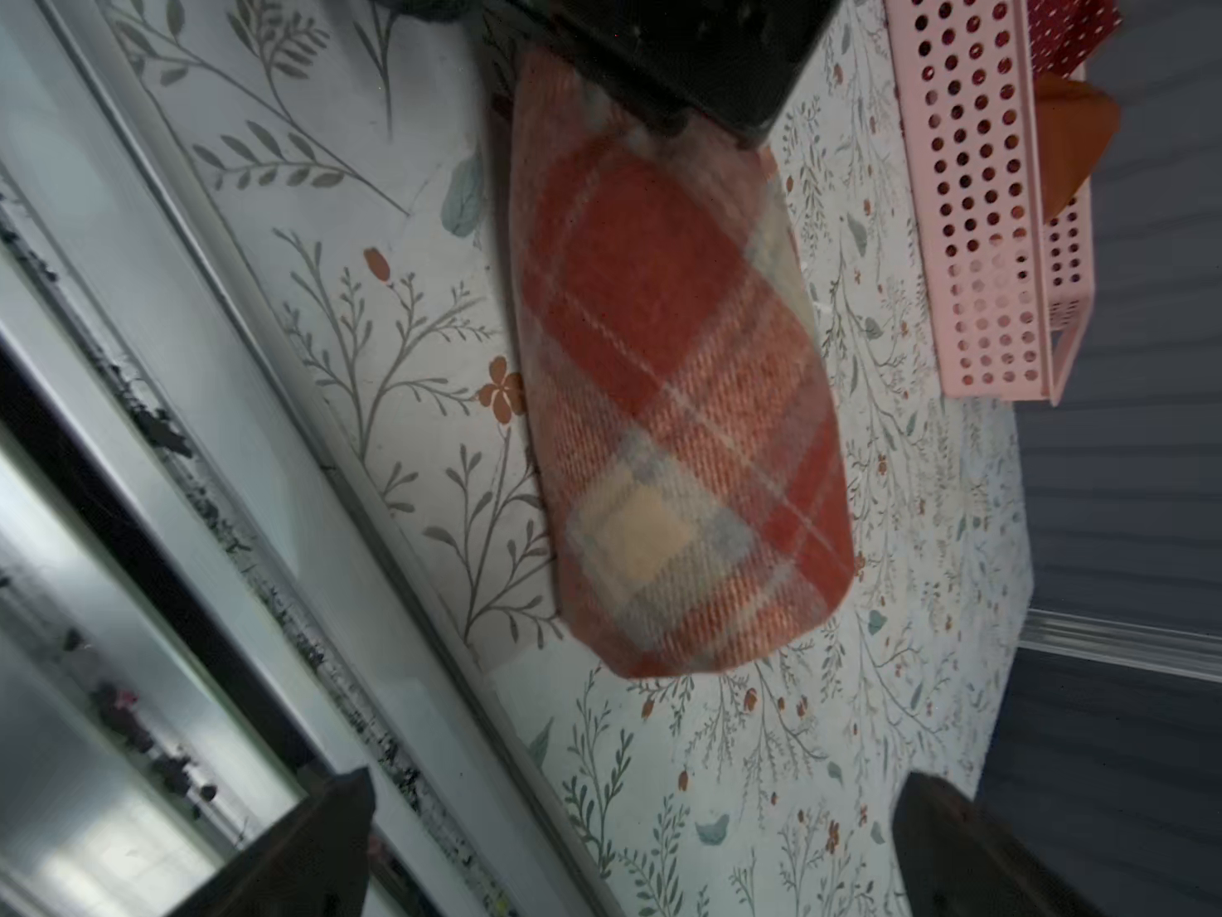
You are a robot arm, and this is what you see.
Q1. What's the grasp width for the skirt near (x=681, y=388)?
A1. In reality, the skirt near (x=681, y=388) is 8.4 cm wide.

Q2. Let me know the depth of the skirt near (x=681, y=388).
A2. The skirt near (x=681, y=388) appears at a camera distance of 14.3 cm.

